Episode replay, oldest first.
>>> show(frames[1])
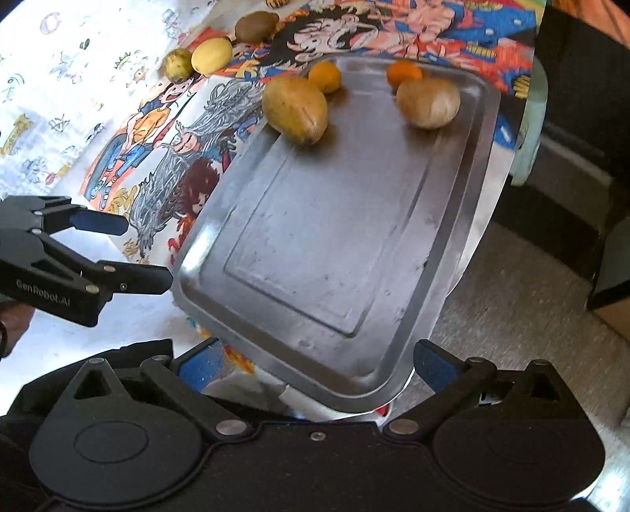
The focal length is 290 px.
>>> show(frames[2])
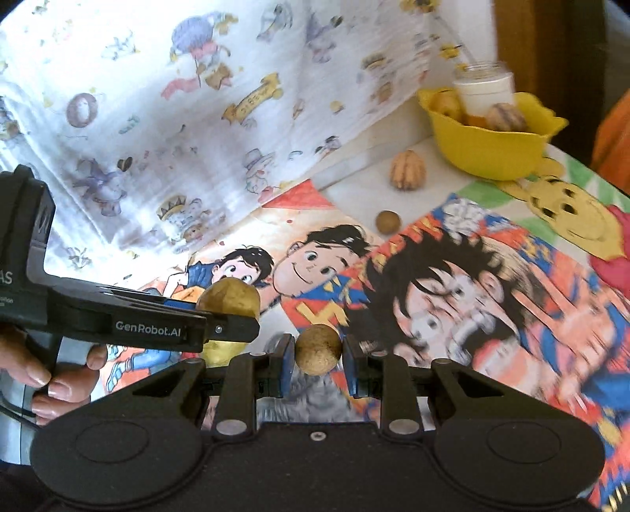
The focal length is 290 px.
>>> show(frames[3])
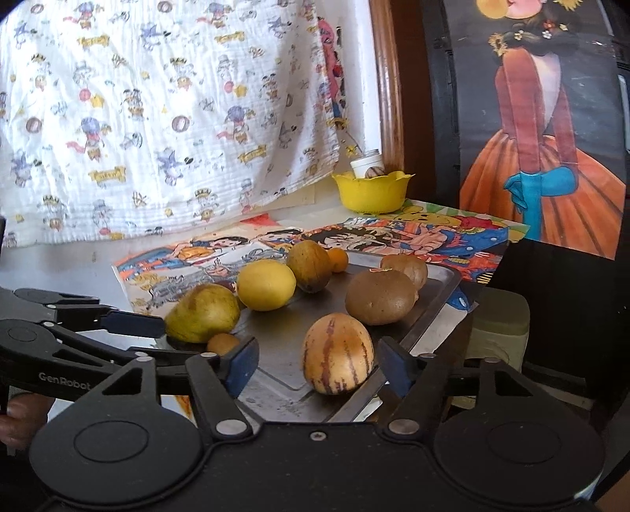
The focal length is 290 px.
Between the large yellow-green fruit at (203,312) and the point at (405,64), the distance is 89.8 cm.
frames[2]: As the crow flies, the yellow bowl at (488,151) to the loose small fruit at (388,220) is 16.0 cm.
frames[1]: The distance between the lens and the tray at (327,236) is 21.1 cm.
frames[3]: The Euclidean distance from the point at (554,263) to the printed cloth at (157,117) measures 112.7 cm.
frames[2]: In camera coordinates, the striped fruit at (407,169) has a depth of 34.8 cm.
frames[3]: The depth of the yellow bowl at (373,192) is 66.8 cm.
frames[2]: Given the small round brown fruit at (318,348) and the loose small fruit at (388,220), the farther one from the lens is the loose small fruit.
